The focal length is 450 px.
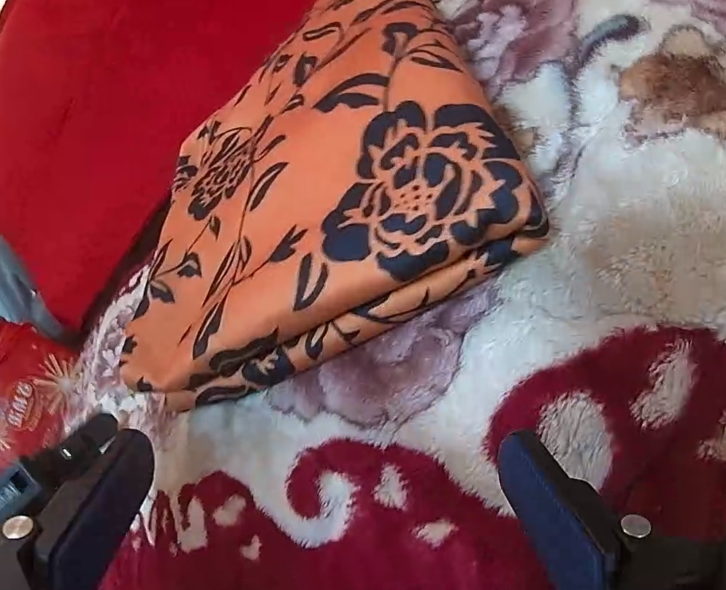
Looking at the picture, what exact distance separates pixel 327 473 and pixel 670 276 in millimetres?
163

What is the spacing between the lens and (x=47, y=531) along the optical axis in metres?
0.06

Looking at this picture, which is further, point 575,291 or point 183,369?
point 183,369

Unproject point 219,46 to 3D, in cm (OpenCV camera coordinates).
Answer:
(-17.0, -30.7, 47.2)

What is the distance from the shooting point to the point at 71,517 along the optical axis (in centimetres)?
6.5

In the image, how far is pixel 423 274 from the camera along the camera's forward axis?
0.16 m

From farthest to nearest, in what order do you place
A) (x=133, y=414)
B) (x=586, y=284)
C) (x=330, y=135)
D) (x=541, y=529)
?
1. (x=133, y=414)
2. (x=330, y=135)
3. (x=586, y=284)
4. (x=541, y=529)

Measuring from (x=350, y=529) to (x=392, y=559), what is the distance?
0.087ft

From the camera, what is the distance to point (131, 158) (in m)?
0.58

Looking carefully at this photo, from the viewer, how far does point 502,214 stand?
14.5cm

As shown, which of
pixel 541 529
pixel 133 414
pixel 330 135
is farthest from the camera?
pixel 133 414

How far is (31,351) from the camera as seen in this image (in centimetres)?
68.8

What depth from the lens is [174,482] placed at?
0.950 feet

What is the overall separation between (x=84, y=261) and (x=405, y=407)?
0.75 m

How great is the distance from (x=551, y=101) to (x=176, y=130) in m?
0.51

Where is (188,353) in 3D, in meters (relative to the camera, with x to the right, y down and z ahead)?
(-0.091, 0.031, 0.223)

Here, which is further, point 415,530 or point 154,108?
point 154,108

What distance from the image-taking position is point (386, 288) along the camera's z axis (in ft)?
0.55

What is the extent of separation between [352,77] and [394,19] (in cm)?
4.4

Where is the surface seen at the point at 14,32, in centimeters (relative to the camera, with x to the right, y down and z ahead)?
(-57.5, -45.2, 49.0)

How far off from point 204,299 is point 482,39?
0.755 ft

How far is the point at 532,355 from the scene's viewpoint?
0.490 ft

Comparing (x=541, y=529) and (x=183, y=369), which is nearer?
(x=541, y=529)
